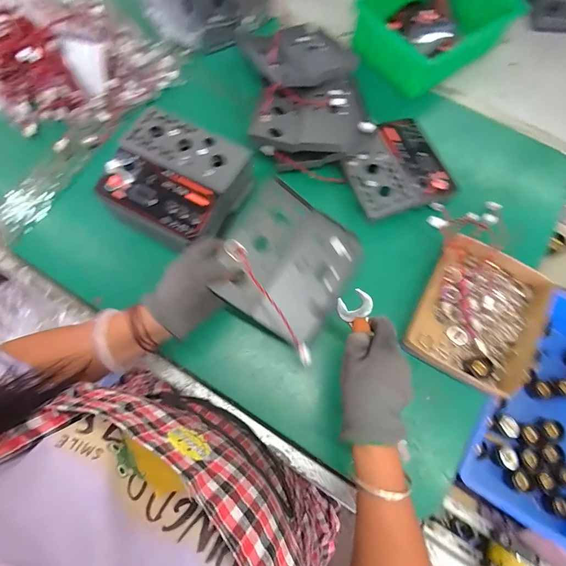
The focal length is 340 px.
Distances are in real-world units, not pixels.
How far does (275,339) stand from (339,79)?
0.420 metres

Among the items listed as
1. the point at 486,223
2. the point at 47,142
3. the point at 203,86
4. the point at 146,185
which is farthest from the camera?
the point at 203,86

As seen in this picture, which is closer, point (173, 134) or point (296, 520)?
point (296, 520)

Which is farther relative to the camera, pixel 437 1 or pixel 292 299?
pixel 437 1

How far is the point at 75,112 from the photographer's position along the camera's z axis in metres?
0.531

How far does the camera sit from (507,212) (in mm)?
509

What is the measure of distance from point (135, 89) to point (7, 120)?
0.673ft

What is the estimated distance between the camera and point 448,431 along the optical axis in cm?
41.9

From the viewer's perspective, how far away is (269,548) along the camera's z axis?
8.80 inches

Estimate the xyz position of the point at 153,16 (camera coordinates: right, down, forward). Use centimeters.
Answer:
(-21.7, -44.5, 56.5)

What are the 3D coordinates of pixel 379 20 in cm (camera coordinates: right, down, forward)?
(17.1, -46.6, 60.0)

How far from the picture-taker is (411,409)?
17.04 inches

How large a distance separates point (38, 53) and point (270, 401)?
0.621 metres

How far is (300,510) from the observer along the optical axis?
0.374 metres

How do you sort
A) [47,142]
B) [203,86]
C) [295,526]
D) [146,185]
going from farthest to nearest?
[203,86]
[47,142]
[146,185]
[295,526]

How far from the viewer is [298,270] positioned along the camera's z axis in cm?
42.4

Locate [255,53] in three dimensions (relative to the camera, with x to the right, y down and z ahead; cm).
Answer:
(-5.1, -42.0, 62.1)

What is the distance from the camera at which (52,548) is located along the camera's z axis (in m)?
0.176

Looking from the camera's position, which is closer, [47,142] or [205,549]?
[205,549]

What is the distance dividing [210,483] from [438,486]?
303 mm

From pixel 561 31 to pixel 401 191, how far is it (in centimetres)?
51.5

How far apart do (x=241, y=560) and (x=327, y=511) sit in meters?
0.315

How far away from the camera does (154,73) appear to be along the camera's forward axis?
562mm
